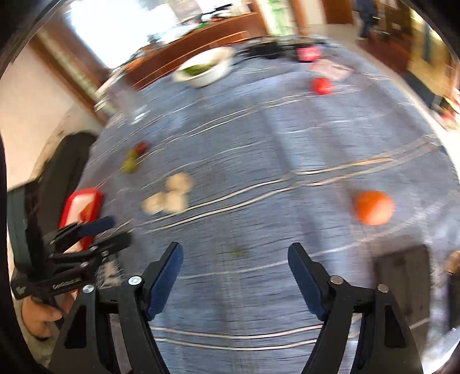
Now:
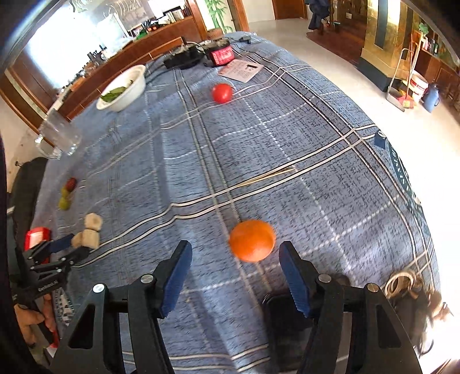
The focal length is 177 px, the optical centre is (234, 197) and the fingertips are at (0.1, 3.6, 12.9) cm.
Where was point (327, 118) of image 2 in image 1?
[408, 124]
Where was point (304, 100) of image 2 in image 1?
[390, 106]
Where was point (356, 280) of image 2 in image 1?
[433, 254]
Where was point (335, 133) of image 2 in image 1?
[415, 136]
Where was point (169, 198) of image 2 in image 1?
[290, 166]
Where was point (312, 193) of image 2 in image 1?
[405, 179]
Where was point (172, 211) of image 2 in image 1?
[295, 178]
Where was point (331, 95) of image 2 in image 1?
[408, 106]
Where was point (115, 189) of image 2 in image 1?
[209, 154]
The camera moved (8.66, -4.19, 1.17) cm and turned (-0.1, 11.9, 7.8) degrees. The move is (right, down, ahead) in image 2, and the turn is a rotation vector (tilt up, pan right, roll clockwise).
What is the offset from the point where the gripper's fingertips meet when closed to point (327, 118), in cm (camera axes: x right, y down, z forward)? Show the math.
In image 1: (408, 124)
Lens distortion: too large to triangulate
Estimated depth ≈ 17.5 cm
Right of the camera ≈ 11.1 cm
Down from the camera ≈ -9.4 cm
From the fingertips = (right, down, depth) − fingertips = (11.1, -9.4, 17.5) − (0.1, 3.6, 12.9) = (11.0, -13.0, 4.6) cm
Between the fingers? no
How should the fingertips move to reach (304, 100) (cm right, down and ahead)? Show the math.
In image 1: (390, 106)
Lens distortion: too large to triangulate
Estimated depth ≈ 19.5 cm
Right of the camera ≈ 9.2 cm
Down from the camera ≈ -12.8 cm
From the fingertips = (right, down, depth) − fingertips = (9.2, -12.8, 19.5) − (0.1, 3.6, 12.9) = (9.1, -16.4, 6.6) cm
Between the fingers? no
